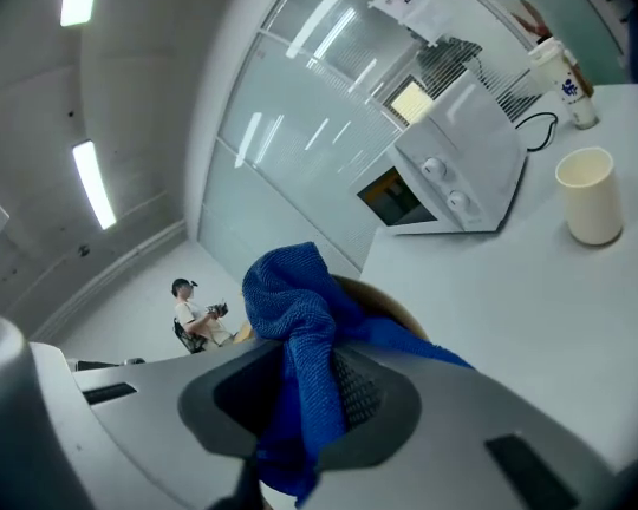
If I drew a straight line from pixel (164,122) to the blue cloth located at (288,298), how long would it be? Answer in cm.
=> 321 cm
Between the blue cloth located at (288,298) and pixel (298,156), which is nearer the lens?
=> The blue cloth located at (288,298)
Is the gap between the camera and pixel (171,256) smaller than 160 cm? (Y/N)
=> N
